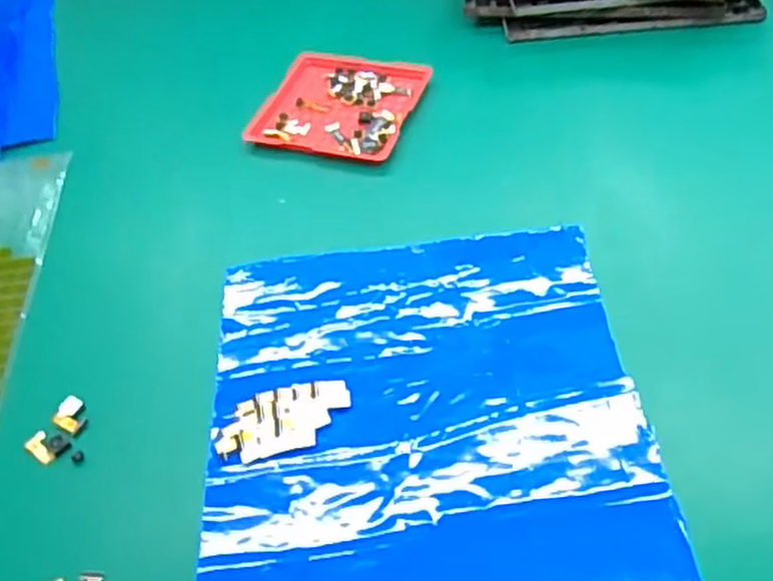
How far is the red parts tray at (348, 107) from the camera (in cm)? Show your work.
Opposite edges: (243, 138), (431, 69)
Physical size ≈ 13.3 cm
Size in the image = sqrt((431 - 243)^2 + (138 - 69)^2) = 200 px
Focal length ≈ 760 px
Distance from the camera = focal length * physical size / size in the image = 760 * 13.3 / 200 = 50.5 cm
